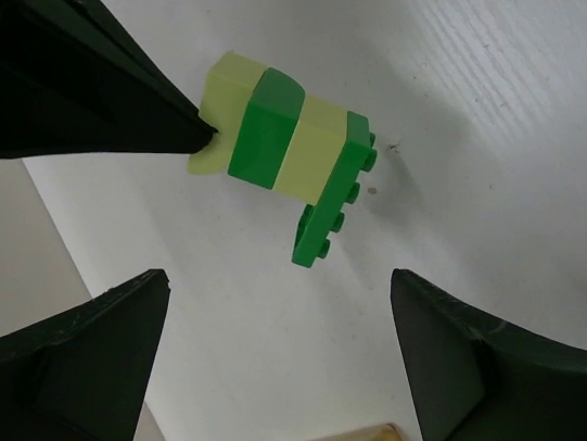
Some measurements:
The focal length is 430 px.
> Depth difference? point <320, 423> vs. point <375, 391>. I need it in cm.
about 4.9cm
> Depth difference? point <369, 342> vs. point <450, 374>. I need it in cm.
about 16.9cm
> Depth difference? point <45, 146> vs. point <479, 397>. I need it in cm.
about 8.6cm
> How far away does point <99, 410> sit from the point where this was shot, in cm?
about 9.9cm
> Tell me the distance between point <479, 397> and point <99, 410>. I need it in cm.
about 8.5cm
